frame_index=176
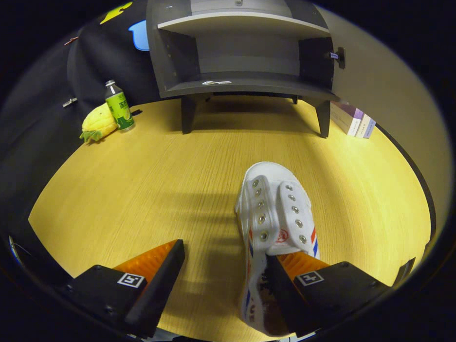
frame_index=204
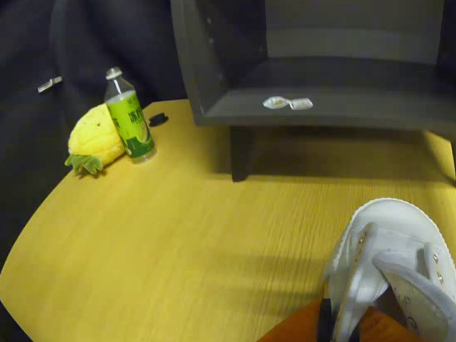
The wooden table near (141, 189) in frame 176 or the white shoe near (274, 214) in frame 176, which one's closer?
white shoe
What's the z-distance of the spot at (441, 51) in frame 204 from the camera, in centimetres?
35.0
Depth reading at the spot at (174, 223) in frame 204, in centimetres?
36.2
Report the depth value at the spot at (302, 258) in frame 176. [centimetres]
9.1
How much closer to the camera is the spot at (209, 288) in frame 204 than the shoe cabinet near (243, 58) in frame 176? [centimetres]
14.1
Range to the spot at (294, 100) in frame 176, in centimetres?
47.6
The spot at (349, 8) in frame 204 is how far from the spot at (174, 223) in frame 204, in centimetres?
51.3
